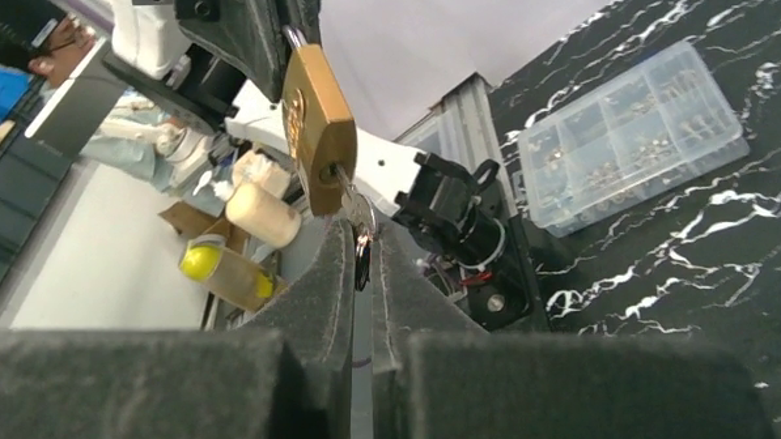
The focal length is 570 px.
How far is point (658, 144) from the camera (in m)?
0.513
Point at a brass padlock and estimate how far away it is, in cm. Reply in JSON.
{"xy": [319, 124], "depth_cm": 13.7}
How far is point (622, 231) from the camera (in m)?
0.536
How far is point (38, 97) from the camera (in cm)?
266.0
